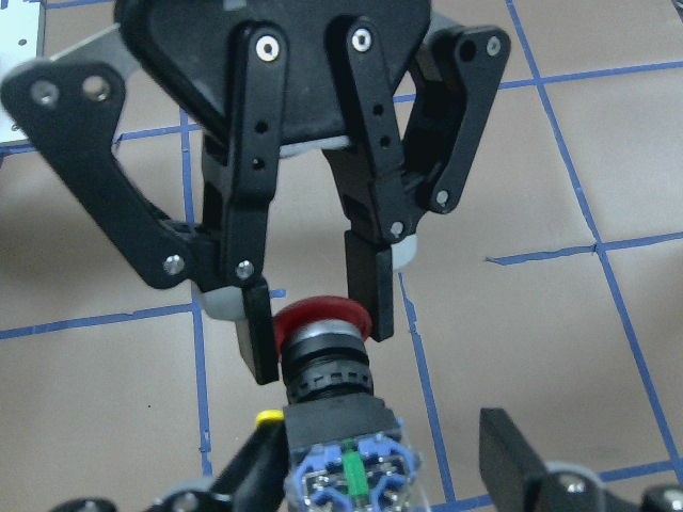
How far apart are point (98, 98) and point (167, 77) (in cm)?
1.6

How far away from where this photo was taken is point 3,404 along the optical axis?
0.526 m

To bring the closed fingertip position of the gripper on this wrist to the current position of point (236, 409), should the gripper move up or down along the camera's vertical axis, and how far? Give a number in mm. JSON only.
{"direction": "down", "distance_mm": 104}

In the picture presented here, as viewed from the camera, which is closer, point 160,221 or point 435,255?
point 160,221

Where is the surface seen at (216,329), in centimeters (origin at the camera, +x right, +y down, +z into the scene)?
(-14.2, 8.1, 55.4)

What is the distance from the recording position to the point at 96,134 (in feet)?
0.377

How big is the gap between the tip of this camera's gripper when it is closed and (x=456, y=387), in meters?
0.398

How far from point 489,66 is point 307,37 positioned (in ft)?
0.200

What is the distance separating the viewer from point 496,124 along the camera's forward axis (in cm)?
64.7

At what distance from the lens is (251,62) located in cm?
11.8

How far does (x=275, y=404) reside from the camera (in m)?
0.526

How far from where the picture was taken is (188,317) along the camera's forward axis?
0.559 meters

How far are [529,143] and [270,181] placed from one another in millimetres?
580

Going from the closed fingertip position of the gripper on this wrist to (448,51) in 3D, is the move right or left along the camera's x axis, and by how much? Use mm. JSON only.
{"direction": "right", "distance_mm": 20}

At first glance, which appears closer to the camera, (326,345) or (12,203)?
(326,345)

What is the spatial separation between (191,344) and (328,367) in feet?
1.424

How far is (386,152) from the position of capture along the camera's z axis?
14.6 cm

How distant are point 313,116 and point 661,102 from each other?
69.9 cm

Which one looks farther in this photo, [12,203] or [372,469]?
[12,203]

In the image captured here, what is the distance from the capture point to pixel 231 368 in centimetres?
54.0

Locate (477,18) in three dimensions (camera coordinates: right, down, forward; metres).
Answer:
(0.191, -0.339, 0.708)

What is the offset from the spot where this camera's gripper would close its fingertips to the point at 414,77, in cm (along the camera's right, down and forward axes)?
(1.2, -11.8, 0.9)

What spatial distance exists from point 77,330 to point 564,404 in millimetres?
538

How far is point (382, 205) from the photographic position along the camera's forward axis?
0.511 feet

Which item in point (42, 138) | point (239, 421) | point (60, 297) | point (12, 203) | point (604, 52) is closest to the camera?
point (42, 138)

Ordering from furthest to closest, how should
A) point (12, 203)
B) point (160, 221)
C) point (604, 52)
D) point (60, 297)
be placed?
point (604, 52) > point (12, 203) > point (60, 297) > point (160, 221)

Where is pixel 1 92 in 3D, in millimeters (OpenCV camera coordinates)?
(-72, -34, 103)
